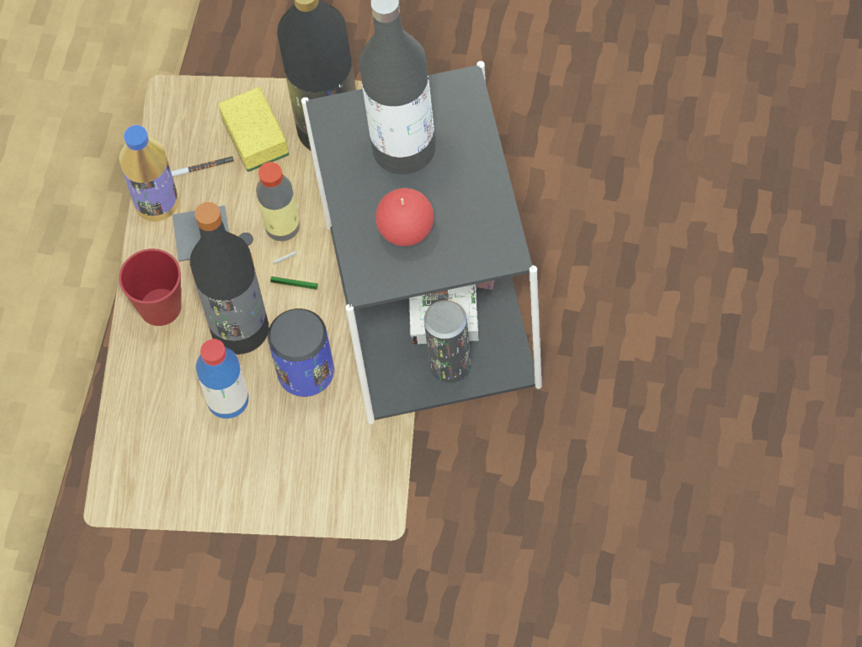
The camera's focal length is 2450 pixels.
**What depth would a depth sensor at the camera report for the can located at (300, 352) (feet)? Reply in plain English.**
The scene depth at the can located at (300, 352) is 9.9 feet.

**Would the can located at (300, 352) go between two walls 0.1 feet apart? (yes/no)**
no

